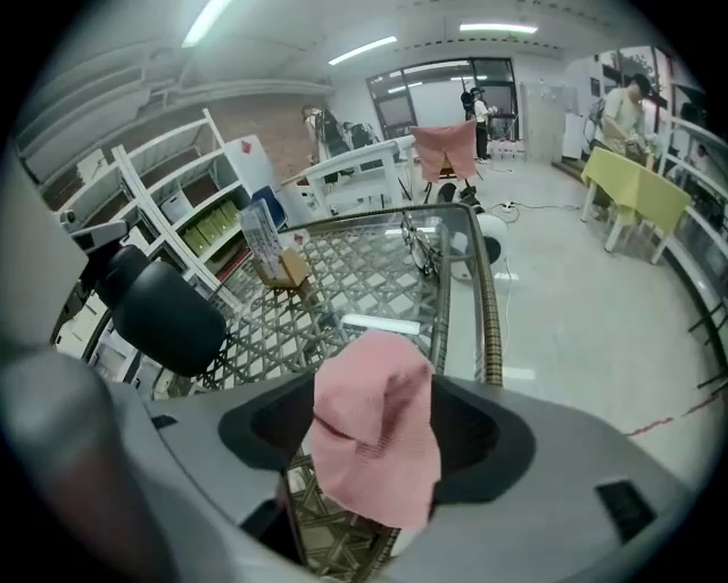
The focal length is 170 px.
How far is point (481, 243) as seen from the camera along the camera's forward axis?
20.8cm

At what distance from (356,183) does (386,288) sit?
1094mm

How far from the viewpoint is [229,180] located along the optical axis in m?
1.507

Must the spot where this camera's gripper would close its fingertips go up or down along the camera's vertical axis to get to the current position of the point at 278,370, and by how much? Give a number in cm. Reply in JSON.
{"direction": "down", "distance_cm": 4.3}

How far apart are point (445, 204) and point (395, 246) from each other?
159mm

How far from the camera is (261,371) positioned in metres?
0.191

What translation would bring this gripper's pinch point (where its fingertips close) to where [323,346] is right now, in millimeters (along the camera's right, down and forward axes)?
(-46, 12, 88)

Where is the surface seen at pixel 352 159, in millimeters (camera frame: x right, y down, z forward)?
(-84, -685, 759)

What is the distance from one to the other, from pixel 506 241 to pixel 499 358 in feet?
2.834

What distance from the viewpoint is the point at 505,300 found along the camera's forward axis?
81.6 cm

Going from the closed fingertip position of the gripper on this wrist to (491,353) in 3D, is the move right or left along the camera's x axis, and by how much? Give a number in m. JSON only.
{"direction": "right", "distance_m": 0.110}

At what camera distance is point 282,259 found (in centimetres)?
24.7

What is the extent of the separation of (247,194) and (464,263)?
233.5 centimetres

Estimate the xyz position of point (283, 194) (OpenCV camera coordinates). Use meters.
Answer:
(-1.283, -1.492, 2.250)

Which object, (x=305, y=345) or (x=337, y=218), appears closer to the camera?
(x=305, y=345)

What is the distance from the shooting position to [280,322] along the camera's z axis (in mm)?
243

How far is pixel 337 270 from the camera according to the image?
29.0cm

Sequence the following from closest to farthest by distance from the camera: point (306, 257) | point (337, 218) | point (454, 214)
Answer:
point (454, 214), point (306, 257), point (337, 218)

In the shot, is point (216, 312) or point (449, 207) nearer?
point (216, 312)

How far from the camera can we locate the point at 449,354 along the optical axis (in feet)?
0.477

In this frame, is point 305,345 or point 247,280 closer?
point 305,345

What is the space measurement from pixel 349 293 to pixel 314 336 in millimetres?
77

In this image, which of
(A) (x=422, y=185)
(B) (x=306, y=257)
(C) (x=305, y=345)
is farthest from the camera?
(A) (x=422, y=185)

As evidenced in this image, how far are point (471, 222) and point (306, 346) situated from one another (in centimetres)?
31.4

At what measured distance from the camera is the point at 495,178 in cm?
197.4

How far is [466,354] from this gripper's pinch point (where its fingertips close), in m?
0.100

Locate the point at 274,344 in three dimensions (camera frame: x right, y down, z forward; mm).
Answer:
(-131, 73, 218)
